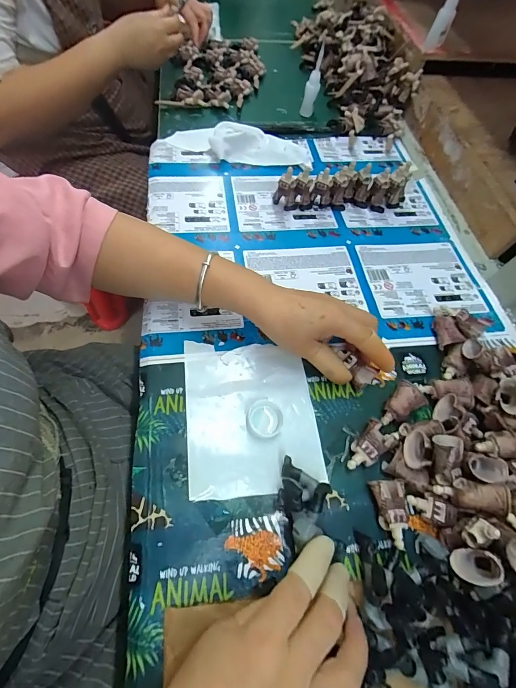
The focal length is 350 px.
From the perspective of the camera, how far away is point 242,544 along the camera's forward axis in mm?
300

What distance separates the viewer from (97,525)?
323mm

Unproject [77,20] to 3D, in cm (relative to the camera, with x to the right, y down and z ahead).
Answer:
(-32.8, -58.9, 53.9)

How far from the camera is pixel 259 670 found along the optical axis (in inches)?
8.73

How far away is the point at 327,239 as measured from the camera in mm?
450

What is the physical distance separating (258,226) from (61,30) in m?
0.516

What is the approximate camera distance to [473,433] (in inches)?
14.02

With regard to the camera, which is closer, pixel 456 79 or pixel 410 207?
pixel 410 207

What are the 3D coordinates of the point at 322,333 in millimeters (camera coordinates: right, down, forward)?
(56, -13, 323)

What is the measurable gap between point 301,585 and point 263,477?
8.4cm

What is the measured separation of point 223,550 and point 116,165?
69.1cm

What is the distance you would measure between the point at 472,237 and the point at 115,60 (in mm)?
624

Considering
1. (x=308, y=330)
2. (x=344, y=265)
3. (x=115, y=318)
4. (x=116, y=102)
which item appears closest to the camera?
(x=308, y=330)

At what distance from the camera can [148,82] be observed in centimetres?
81.1

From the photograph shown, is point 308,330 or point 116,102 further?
point 116,102

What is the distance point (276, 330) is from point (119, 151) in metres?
0.609

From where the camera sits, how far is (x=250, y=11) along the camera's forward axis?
74.2 cm

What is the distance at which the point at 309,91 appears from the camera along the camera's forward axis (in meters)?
0.549

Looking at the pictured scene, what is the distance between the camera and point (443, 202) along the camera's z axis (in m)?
0.502

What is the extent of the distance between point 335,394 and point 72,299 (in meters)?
0.284

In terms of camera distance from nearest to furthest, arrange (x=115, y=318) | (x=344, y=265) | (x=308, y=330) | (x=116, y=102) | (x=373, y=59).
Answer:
(x=308, y=330) → (x=344, y=265) → (x=373, y=59) → (x=116, y=102) → (x=115, y=318)

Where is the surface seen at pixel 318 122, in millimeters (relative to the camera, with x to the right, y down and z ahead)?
(99, -375, 554)
